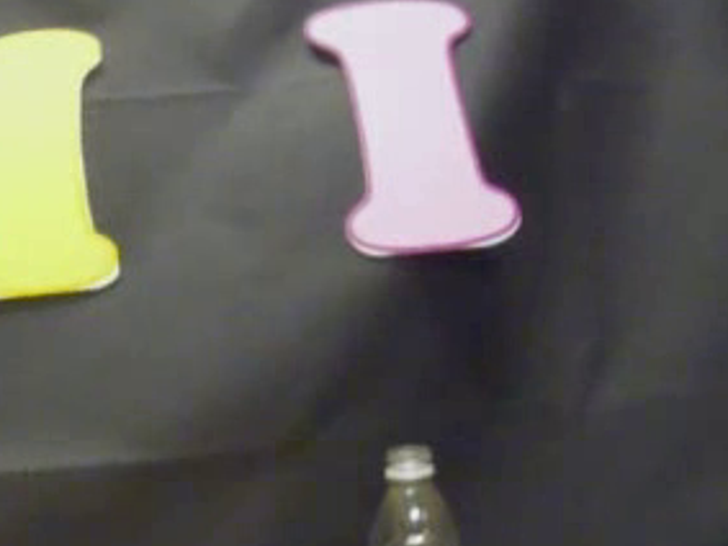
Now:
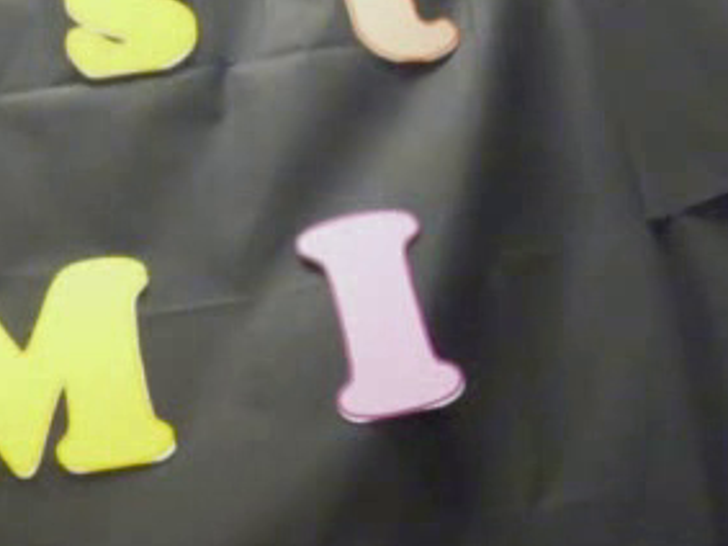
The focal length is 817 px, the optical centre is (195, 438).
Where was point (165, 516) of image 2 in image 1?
[100, 367]
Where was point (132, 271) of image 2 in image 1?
[81, 47]
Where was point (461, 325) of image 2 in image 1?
[518, 149]
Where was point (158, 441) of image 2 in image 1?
[95, 262]
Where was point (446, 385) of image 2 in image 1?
[496, 218]
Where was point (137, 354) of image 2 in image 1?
[78, 148]
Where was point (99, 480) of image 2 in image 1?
[13, 312]
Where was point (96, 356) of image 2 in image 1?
[22, 148]
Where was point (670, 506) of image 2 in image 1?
out of view
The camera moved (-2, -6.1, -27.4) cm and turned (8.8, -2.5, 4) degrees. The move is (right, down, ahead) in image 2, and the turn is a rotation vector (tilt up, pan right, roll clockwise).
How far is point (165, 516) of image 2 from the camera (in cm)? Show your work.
Match in image 1: (100, 367)
Lens distortion: too large to triangulate
Depth ≈ 98.9 cm
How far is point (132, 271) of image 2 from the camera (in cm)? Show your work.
Match in image 1: (81, 47)
Lens distortion: too large to triangulate
Depth ≈ 104.1 cm
